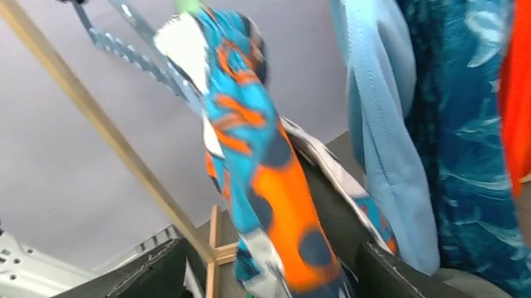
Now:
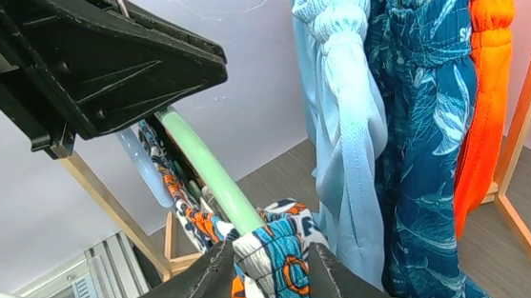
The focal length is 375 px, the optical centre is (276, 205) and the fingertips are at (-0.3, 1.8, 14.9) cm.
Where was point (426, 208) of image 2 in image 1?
[469, 139]
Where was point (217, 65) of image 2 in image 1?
out of view
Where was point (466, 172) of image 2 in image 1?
[514, 93]
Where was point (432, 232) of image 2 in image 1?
[480, 171]
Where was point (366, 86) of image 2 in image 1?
out of view
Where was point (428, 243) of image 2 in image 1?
[477, 186]
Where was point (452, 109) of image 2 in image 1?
[486, 5]
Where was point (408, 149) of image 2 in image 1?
[444, 75]
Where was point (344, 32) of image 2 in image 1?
out of view
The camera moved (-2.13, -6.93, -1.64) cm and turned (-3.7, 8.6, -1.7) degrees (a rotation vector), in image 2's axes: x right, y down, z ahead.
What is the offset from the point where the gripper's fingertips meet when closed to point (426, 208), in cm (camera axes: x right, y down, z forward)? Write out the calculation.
In image 1: (469, 139)
Lens distortion: small
Corrected for the turn = (469, 139) rotated by (3.7, -8.6, 1.7) degrees = (406, 123)
Shift in y = 123 - 208 = -85 px
Pixels from centre = 123 - 205 = -82 px
Depth = (focal length * move down - pixels from centre * move ahead) / shift = (375 * (-6.93) - (-82) * (-1.64)) / (-85) = (-2598.75 - 134.48) / (-85) = -2733.23 / (-85) = 32.2 cm
Right of the camera ~ 13.0 cm
Down from the camera ~ 0.2 cm
From the fingertips = (right, down, depth) - fingertips = (13.0, 0.2, 32.2) - (-0.3, 1.8, 14.9) = (13.3, -1.6, 17.3) cm
If I closed now, would that point be between the fingertips? no
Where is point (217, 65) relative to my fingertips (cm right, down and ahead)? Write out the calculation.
In image 1: out of view, so can't triangulate
Estimated depth ~ 20.6 cm
Right of the camera = (x - centre x) * depth / focal length = (217 - 276) * 20.6 / 375 = -3.2 cm
Down from the camera = (y - centre y) * depth / focal length = (65 - 205) * 20.6 / 375 = -7.7 cm
From the fingertips = (right, down, depth) - fingertips = (-3.2, -7.7, 20.6) - (-0.3, 1.8, 14.9) = (-2.9, -9.5, 5.7) cm
If I closed now, would that point be between the fingertips? no
